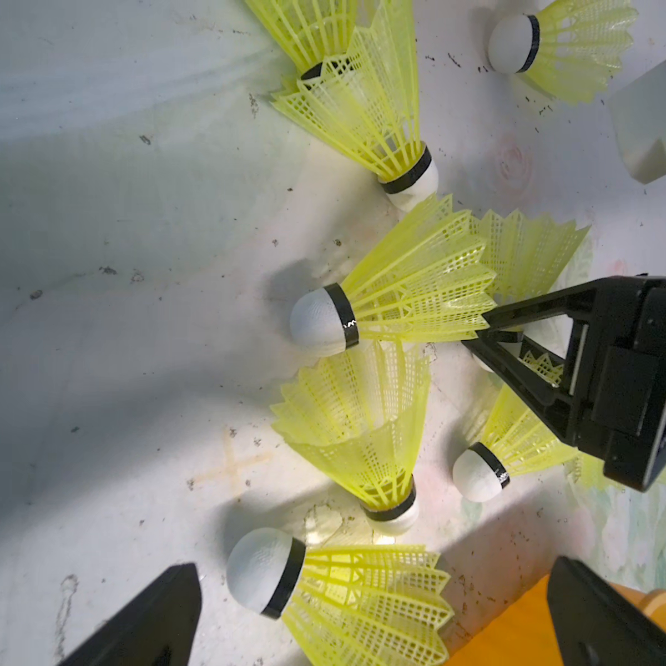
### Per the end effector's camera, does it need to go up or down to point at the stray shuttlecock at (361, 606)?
down

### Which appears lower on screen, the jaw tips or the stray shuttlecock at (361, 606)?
the stray shuttlecock at (361, 606)

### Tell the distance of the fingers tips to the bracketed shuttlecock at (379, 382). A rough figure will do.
approx. 9 centimetres

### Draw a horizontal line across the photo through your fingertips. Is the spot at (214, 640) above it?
no

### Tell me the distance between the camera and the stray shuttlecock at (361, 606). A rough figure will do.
approx. 14 centimetres

